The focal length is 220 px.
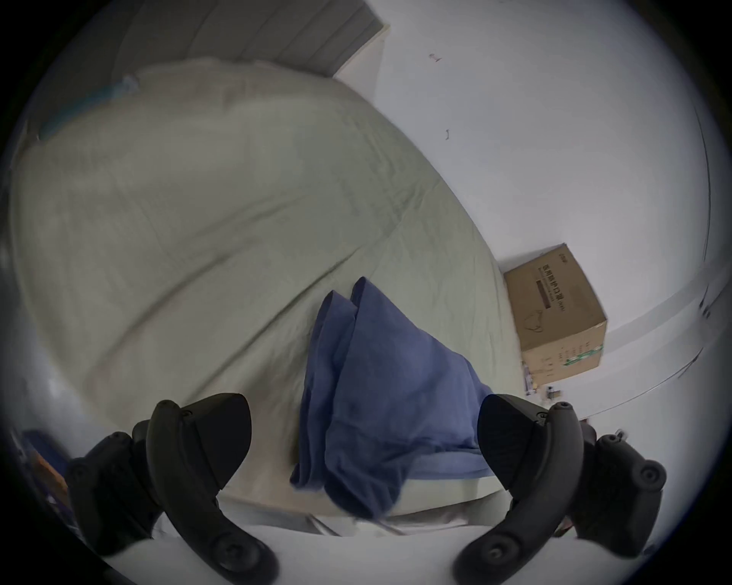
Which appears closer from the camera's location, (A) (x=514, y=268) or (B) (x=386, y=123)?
(B) (x=386, y=123)

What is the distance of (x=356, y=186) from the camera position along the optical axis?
0.949 ft

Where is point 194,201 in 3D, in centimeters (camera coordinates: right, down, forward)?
(-12.9, -6.9, 11.9)

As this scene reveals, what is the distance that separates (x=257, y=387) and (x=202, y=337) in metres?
0.044

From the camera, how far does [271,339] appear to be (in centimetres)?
12.9

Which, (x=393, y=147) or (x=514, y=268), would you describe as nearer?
(x=393, y=147)

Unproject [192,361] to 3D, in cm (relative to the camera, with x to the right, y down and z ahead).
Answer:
(-9.5, 3.7, 9.0)

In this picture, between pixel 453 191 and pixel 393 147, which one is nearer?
pixel 393 147

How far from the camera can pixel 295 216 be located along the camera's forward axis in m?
0.187

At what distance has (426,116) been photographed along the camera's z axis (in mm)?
748

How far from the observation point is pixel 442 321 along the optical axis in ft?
1.039

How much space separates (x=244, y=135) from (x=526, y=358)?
1.278 metres

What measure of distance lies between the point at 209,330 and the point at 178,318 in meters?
0.020

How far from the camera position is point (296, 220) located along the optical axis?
18.6 cm

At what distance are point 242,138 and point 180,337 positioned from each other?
0.710 feet

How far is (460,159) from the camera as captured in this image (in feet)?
2.801

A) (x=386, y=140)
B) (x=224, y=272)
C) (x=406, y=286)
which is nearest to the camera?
(x=224, y=272)

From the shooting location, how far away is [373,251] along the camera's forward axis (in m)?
0.253

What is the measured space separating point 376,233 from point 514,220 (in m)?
1.132

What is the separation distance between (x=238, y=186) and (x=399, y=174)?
0.407 metres

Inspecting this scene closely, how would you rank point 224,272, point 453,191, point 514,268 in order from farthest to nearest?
point 514,268, point 453,191, point 224,272

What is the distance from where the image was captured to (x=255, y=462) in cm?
8.8

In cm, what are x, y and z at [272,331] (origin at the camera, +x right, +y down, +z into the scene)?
(-6.1, 2.5, 13.2)
